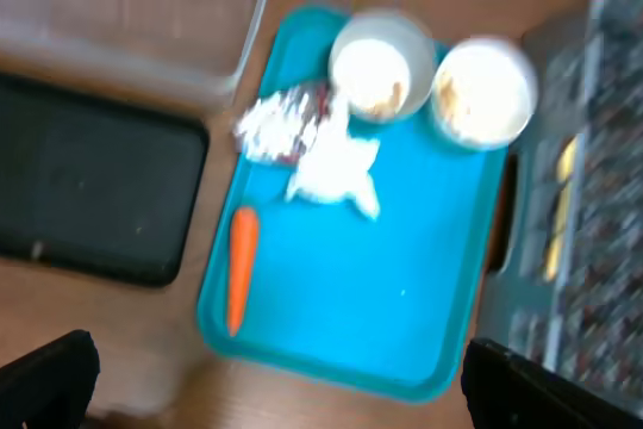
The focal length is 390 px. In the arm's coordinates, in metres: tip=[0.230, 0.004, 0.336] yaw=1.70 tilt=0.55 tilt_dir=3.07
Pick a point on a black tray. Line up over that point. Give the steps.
Black tray: pixel (66, 173)
Spot straight below the gripper: (243, 270)
Offset right in the image ≈ -0.195 m
Offset up in the image ≈ 0.103 m
Image right, in the arm's axes = (cos(yaw), sin(yaw)) = (cos(1.70), sin(1.70)) = (-0.129, 0.992)
Image up, in the arm's axes = (-sin(yaw), cos(yaw)) = (-0.992, -0.129)
Move = offset right × image right + offset up × image up = -0.195 × (-0.129, 0.992) + 0.103 × (-0.992, -0.129) = (-0.077, -0.207) m
New position = tip + move = (0.230, 0.004) + (-0.077, -0.207) = (0.153, -0.203) m
Distance to move = √((-0.077)² + (-0.207)²) = 0.221 m
Lined up already (within 0.02 m)? 0.221 ≥ 0.02, so no
